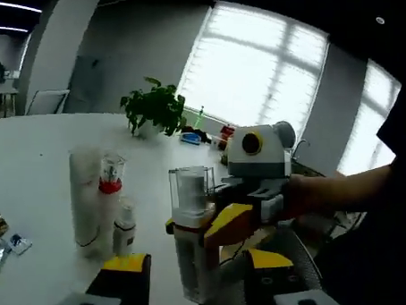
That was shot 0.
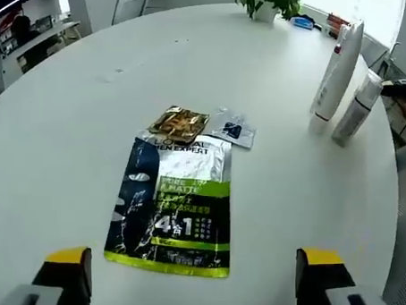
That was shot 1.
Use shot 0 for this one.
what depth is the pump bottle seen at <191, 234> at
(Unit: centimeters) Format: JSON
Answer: {"value_cm": 12.3}
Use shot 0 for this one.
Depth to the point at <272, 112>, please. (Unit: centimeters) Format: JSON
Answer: {"value_cm": 230.3}
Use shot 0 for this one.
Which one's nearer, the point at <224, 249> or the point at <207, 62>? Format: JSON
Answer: {"value": "point at <224, 249>"}
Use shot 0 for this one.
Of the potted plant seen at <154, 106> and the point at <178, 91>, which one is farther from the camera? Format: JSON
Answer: {"value": "point at <178, 91>"}
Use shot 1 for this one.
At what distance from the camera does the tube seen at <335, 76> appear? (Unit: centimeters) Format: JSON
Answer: {"value_cm": 17.9}
